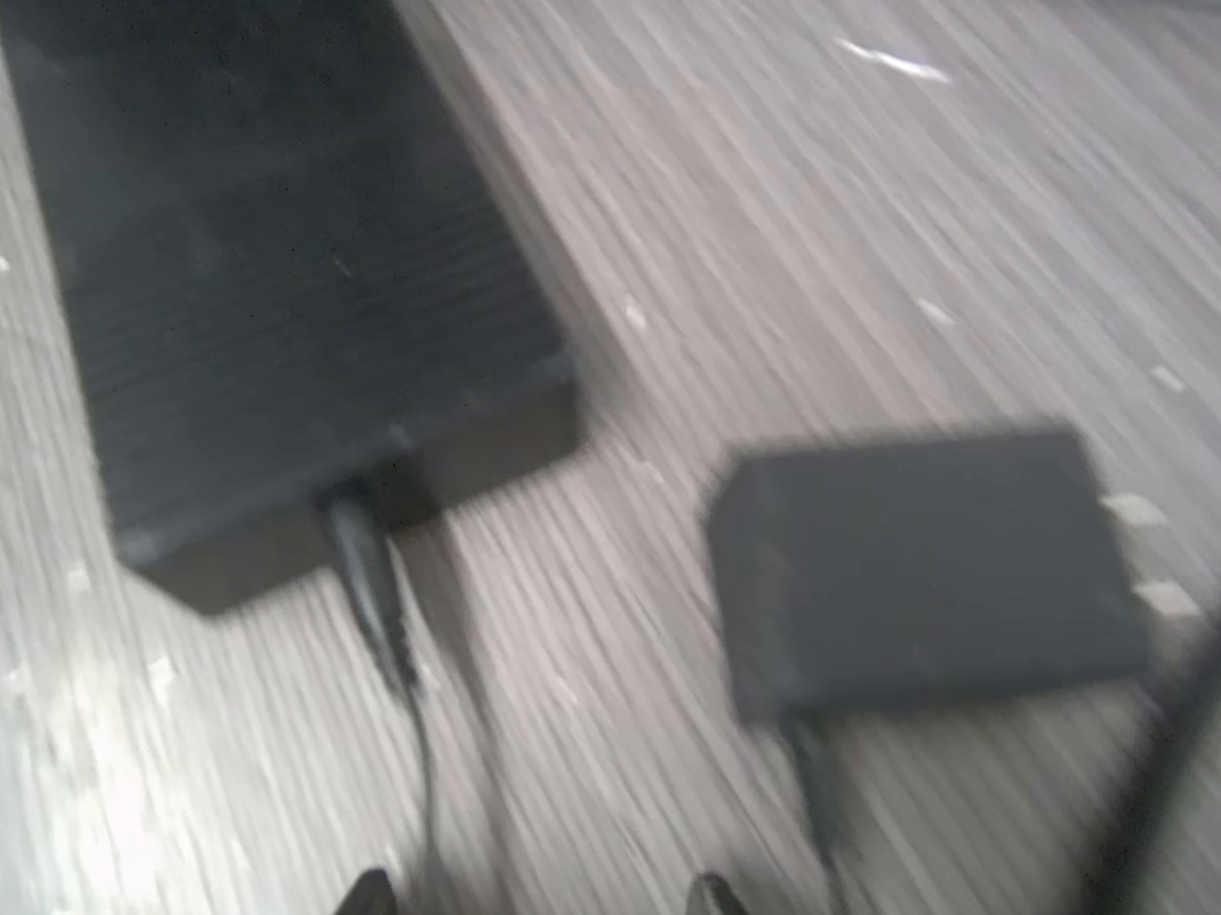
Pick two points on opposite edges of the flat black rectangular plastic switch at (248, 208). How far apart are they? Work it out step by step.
Actual span ~ 6.5 cm
Endpoints: (52, 254), (473, 156)
Apparent span = sqrt((473 - 52)**2 + (254 - 156)**2) = 432 px
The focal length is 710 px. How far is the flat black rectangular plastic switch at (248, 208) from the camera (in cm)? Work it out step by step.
Depth = focal length * actual span / apparent span = 710 * 6.5 / 432 = 10.7 cm
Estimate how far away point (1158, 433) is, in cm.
12.6
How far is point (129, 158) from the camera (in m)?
0.112
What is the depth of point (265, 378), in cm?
9.9
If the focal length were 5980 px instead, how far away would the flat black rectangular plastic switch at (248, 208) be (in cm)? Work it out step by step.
Depth = focal length * actual span / apparent span = 5980 * 6.5 / 432 = 90.0 cm
